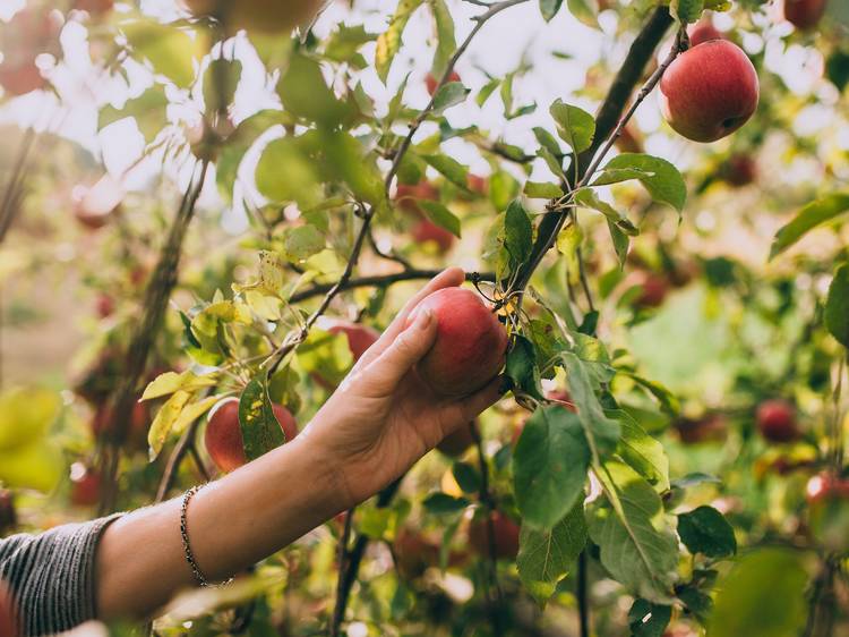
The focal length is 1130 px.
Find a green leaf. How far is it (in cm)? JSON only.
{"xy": [634, 534], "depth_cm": 65.5}
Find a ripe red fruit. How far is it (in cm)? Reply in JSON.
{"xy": [462, 342], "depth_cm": 73.0}
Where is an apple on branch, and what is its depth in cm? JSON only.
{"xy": [709, 91], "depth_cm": 78.6}
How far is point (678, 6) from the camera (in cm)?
72.9
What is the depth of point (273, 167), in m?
0.44
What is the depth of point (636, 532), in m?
0.66
